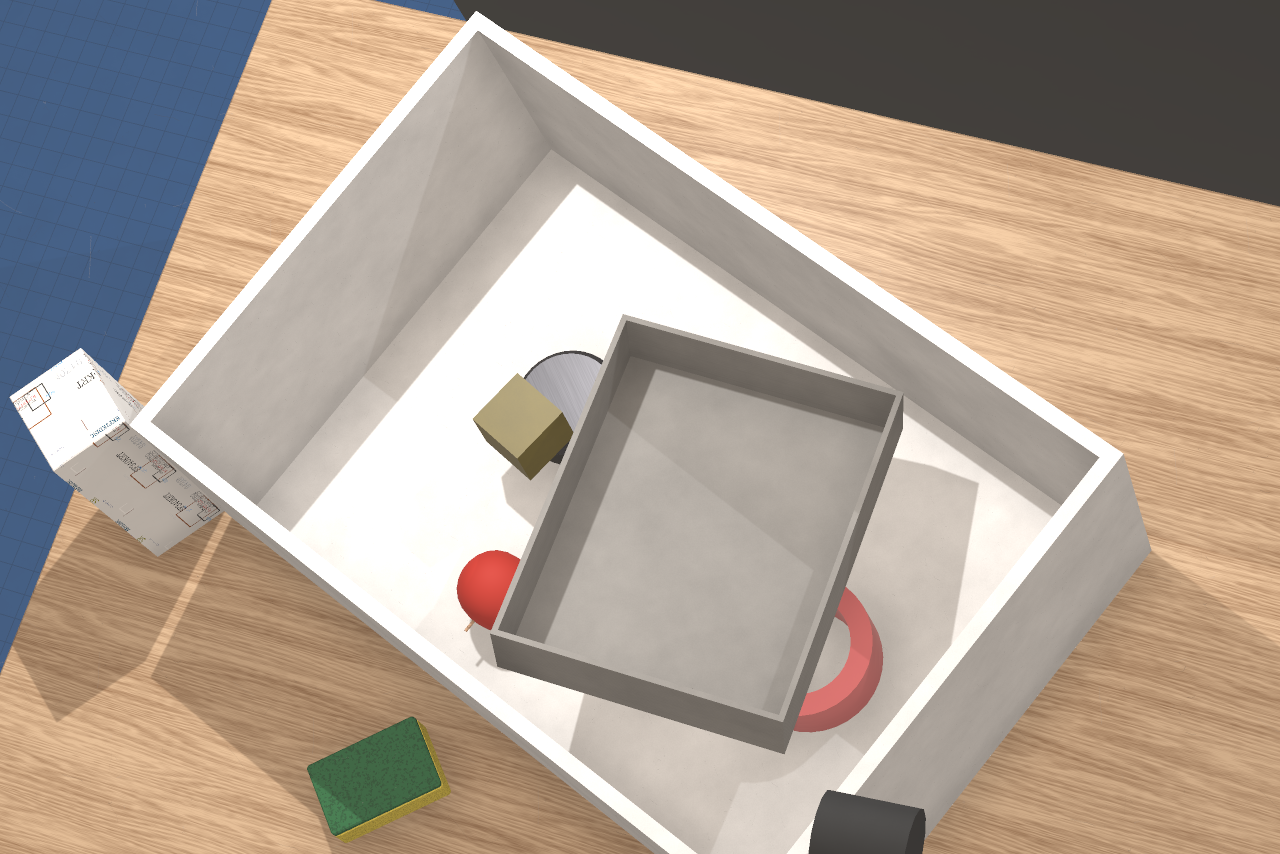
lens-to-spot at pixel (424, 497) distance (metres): 2.6
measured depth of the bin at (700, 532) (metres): 2.4
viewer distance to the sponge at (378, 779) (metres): 2.5
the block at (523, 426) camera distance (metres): 2.5
